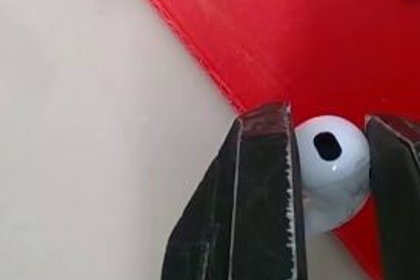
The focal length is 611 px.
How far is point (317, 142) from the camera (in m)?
0.100
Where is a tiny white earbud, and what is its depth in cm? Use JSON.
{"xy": [326, 165], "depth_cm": 9.5}
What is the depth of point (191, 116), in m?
0.145
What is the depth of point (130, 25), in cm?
14.1
